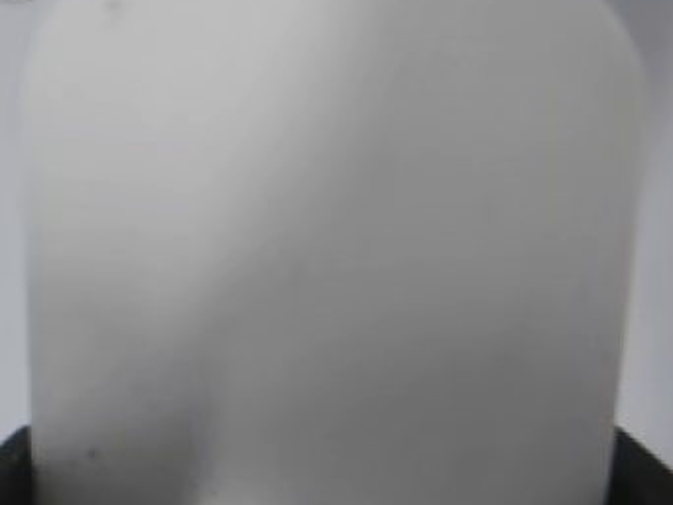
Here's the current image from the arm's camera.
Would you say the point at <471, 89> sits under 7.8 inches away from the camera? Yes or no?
Yes

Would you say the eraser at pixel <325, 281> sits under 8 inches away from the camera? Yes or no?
Yes

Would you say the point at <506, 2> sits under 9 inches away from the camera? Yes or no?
Yes

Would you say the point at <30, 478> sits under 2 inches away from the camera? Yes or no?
No

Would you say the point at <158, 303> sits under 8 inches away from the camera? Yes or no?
Yes

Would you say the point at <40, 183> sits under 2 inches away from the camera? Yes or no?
No

